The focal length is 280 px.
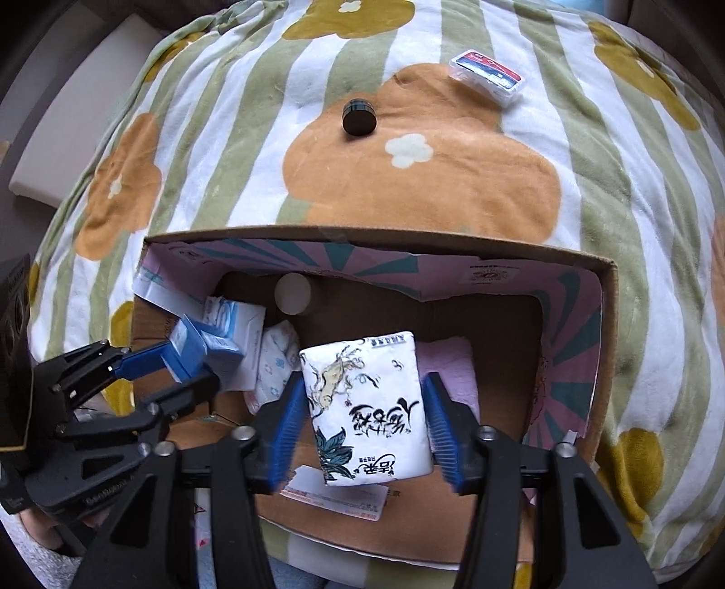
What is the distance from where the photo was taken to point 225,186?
0.893 feet

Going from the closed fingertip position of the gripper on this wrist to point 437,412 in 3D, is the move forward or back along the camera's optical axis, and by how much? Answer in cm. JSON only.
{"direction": "back", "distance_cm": 4.0}

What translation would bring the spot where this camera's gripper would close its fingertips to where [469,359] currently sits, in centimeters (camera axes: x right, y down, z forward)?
(6.8, -0.2, 3.6)

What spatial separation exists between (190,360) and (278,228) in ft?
0.307

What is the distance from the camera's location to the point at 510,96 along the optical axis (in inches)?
7.14

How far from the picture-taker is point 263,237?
135 mm

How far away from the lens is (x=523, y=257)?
10.3cm

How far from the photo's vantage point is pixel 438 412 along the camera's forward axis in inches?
3.47

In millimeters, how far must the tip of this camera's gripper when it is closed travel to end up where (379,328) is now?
73

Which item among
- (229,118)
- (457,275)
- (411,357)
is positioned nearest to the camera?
(411,357)

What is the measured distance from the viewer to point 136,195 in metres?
0.325

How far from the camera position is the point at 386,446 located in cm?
9.7

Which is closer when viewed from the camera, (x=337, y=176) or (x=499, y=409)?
(x=499, y=409)

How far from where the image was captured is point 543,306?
162 millimetres

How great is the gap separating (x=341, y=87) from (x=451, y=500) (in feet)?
1.316

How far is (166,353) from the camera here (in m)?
0.139

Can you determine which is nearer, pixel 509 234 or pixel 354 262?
pixel 354 262

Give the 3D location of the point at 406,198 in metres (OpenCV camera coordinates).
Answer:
(0.036, -0.086, 0.207)

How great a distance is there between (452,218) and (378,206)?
0.195 ft

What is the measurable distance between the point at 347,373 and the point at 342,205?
0.533ft

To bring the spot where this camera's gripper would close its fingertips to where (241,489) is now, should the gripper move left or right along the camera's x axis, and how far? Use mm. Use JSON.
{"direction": "left", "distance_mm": 31}

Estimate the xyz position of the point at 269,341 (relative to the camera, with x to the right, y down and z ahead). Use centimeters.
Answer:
(-6.7, 2.6, 19.3)

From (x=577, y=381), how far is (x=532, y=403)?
0.065 m

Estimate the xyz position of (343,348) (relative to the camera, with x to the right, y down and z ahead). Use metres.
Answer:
(-0.007, 0.016, 0.106)

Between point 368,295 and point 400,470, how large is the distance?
0.131 metres

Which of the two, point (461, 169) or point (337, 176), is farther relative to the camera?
point (337, 176)

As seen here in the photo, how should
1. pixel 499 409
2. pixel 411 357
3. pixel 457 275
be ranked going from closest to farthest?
pixel 411 357 → pixel 457 275 → pixel 499 409
